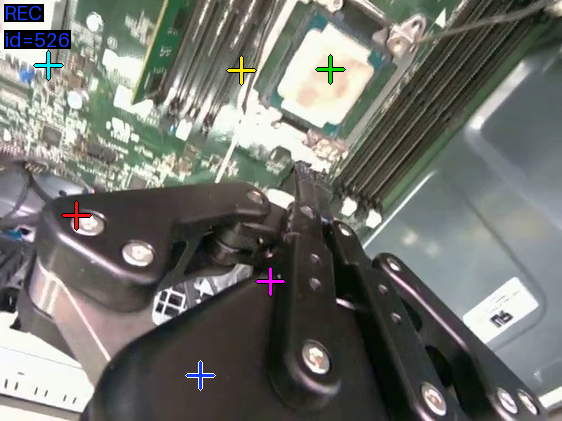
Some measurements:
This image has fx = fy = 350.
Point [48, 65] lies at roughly 18.9 cm from the camera.
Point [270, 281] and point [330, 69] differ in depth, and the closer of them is point [270, 281].
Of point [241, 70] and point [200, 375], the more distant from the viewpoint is point [241, 70].
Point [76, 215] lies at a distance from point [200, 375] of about 4.0 cm.
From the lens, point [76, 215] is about 6.9 cm away.
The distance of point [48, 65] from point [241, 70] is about 10.6 cm.
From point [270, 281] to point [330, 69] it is 14.3 cm.
